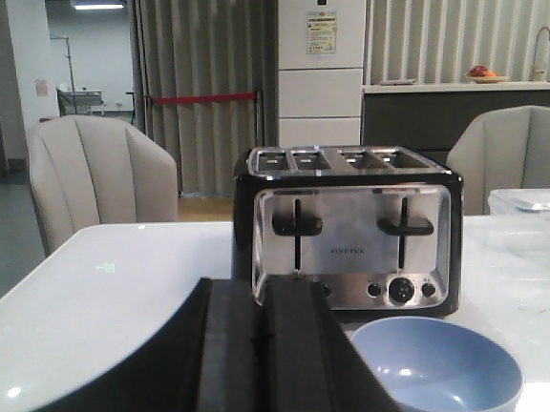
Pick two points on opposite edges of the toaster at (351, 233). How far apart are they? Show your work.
True span ≈ 24.7 cm
Edge pixels: (233, 233), (460, 233)
Span in pixels = 460 - 233 = 227 px
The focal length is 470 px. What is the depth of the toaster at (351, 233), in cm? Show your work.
Distance = focal length * true span / span in pixels = 470 * 24.7 / 227 = 51.1 cm
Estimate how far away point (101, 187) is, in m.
1.53
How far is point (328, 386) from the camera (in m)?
0.08
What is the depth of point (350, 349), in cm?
8.9
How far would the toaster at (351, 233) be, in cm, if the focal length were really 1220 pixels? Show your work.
Distance = focal length * true span / span in pixels = 1220 * 24.7 / 227 = 132.7 cm
